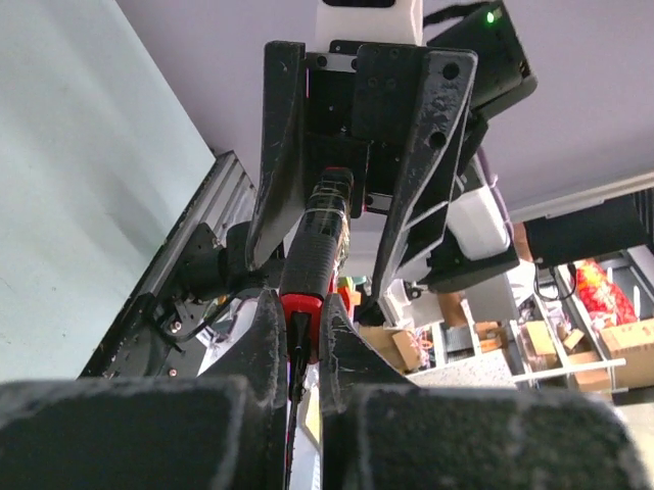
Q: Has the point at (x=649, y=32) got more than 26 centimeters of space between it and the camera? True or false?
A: true
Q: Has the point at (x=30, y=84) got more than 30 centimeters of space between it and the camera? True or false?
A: true
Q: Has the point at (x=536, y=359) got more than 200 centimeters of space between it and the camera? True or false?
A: true
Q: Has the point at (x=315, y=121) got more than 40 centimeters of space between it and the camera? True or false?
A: false
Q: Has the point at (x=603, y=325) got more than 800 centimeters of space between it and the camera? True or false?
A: false
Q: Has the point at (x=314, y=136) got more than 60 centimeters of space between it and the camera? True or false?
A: false
